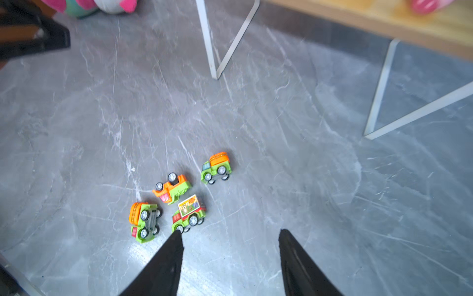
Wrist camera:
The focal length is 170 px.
camera depth of the orange-and-green toy truck at <215, 167>: 9.9 inches
end effector lateral offset to the orange-and-green toy truck at <215, 167>: left: 1.0 inches
